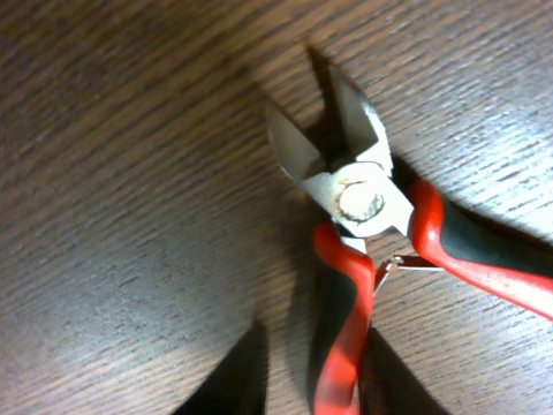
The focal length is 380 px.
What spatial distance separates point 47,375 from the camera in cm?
10.9

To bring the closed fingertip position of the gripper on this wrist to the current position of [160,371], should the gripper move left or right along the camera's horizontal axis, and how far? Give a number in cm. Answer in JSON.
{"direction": "left", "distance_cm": 4.0}

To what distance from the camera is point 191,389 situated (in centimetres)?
10.9

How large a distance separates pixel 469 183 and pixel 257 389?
61 mm

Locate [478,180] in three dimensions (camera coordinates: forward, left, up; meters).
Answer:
(0.072, -0.041, 0.005)

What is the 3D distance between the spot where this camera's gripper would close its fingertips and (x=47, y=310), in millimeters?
65

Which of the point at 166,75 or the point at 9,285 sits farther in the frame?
the point at 9,285

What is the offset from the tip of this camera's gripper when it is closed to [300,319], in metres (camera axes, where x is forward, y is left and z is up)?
(-0.001, 0.002, 0.006)

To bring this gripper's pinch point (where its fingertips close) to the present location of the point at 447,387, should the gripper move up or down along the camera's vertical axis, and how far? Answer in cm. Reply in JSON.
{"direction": "down", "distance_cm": 1.7}

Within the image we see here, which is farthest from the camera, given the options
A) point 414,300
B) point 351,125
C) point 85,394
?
point 85,394

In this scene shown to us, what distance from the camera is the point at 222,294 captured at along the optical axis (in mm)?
91

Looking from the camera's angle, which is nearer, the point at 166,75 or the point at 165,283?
the point at 166,75

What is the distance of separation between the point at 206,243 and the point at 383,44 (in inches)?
2.11

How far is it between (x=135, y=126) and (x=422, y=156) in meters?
0.06

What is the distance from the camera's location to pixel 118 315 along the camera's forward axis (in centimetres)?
9.6

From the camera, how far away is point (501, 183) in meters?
0.07

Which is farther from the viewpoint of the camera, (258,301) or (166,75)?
(258,301)

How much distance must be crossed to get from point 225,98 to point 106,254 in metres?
0.05

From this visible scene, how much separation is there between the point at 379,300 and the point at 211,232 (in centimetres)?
4.3

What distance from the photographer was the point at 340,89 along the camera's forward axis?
0.210 feet

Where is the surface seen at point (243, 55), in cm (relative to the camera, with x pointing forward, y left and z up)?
(6.4, 0.5, 2.6)

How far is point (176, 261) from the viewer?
8.7 cm

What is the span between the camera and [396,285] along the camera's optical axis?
86mm

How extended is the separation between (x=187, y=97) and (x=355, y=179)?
3.4 cm

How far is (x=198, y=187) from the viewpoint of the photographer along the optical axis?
0.08 metres

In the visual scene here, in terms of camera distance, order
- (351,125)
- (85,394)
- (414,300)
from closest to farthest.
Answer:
(351,125) → (414,300) → (85,394)

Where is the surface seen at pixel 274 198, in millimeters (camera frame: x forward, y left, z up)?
(77, 0, 2)
